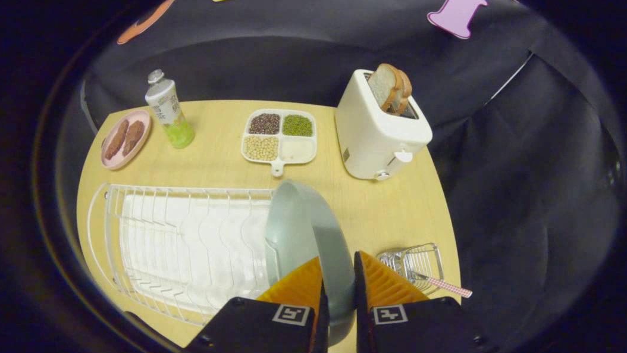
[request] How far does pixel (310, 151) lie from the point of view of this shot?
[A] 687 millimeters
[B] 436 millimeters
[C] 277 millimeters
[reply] [B] 436 millimeters
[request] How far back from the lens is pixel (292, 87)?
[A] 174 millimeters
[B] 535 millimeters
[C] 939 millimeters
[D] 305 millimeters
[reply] [B] 535 millimeters
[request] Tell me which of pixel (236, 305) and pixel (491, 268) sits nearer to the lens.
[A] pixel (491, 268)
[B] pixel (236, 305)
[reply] [B] pixel (236, 305)
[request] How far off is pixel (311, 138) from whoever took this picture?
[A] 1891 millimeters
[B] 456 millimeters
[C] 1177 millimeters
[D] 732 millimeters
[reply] [B] 456 millimeters
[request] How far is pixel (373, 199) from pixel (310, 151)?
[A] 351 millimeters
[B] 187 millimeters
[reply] [B] 187 millimeters
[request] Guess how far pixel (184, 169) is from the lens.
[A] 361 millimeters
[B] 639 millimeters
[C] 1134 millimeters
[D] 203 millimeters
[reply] [A] 361 millimeters
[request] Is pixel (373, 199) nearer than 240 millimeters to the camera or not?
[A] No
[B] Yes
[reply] [A] No
